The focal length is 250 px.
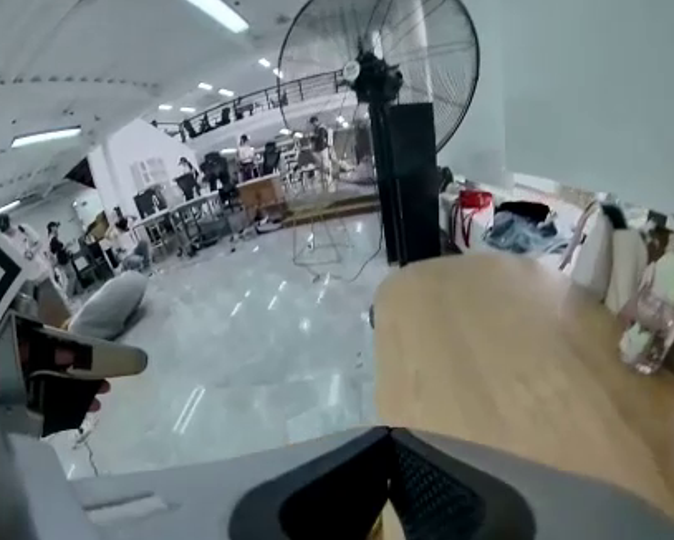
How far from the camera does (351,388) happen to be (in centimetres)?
89.8

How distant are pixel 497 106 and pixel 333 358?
155.2 cm

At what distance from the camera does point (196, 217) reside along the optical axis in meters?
4.270

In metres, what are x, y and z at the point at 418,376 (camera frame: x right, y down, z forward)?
(0.123, 0.167, 0.353)

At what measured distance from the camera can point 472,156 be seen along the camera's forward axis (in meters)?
1.531

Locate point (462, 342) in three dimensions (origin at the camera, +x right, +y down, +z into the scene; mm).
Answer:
(219, 125, 389)

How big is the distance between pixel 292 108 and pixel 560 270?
4.912m

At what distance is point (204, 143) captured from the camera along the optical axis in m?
4.562

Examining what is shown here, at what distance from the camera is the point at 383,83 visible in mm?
759

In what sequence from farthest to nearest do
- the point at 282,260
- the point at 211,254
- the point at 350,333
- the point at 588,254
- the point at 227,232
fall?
1. the point at 227,232
2. the point at 211,254
3. the point at 282,260
4. the point at 350,333
5. the point at 588,254

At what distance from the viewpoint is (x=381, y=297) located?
593mm

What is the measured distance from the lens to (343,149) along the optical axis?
4.035m

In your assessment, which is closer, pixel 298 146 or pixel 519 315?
pixel 519 315

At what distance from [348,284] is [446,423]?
4.668 ft

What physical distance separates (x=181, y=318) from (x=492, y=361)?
2.155 m

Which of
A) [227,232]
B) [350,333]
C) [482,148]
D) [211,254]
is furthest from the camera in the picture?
[227,232]

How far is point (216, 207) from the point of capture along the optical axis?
4.265 meters

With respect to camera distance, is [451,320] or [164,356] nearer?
[451,320]

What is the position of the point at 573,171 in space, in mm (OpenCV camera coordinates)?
(774, -374, 599)

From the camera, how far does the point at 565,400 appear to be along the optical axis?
8.75 inches

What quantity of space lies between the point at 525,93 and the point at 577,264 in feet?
2.671

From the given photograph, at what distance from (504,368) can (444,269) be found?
370 mm
